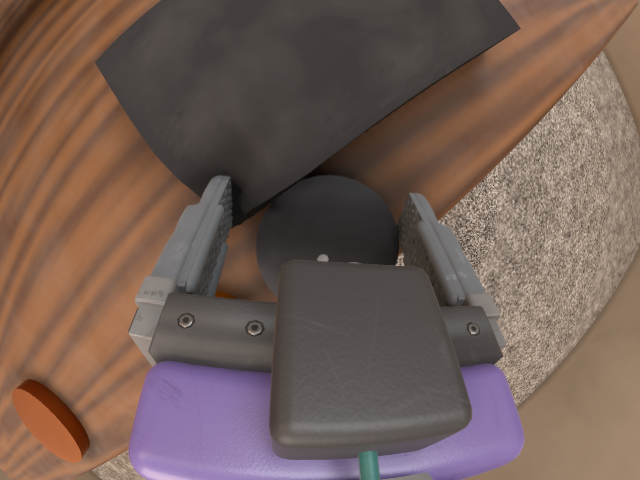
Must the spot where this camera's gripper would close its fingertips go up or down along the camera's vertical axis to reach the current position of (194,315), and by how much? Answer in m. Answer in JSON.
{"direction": "down", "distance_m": 0.038}

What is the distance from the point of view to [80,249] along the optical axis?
16.4 cm

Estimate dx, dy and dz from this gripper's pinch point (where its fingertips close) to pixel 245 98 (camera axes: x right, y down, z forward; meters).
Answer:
(-0.033, -0.045, -0.039)

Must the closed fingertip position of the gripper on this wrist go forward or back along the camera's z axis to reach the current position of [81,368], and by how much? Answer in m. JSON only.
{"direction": "forward", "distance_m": 0.022}

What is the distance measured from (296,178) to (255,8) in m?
0.09

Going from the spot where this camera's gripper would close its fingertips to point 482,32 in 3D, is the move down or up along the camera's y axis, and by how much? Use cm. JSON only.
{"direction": "up", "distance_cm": 10.0}

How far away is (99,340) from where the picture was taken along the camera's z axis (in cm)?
17.6

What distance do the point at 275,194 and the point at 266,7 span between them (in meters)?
0.10

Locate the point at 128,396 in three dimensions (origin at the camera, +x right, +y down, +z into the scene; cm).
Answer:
(-16.6, 13.5, 18.7)

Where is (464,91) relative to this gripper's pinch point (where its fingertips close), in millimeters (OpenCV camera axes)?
(101, -84, 10)

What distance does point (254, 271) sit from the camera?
17.7 cm

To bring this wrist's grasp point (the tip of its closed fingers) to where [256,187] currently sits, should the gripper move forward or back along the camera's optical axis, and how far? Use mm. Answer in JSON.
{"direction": "back", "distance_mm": 24}

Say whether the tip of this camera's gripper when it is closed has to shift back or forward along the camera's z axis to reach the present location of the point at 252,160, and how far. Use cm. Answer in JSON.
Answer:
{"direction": "back", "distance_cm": 2.6}

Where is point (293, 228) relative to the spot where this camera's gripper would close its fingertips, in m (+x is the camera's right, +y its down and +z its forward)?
(-0.014, 0.013, -0.003)

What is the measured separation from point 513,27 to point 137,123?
225 mm

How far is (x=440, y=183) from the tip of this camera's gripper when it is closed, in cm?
8.4

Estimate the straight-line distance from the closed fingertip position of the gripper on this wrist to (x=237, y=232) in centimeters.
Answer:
5.4

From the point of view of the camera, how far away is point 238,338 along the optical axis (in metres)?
0.06

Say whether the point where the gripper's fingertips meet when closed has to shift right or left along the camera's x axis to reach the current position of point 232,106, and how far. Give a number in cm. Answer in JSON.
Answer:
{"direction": "left", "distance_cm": 4.0}

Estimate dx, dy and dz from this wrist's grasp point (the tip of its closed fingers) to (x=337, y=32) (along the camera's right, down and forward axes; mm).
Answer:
(9, -80, -43)
